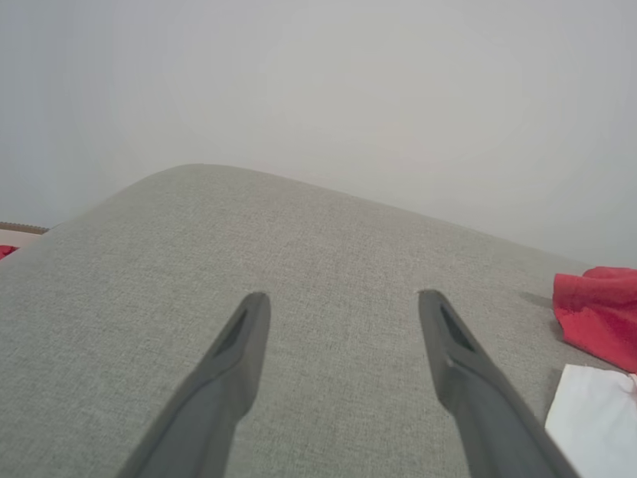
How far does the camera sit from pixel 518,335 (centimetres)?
28.1 centimetres
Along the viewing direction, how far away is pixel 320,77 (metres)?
0.574 metres
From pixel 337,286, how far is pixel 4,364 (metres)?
0.215 metres
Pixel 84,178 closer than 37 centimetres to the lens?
no
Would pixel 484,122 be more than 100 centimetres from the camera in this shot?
no
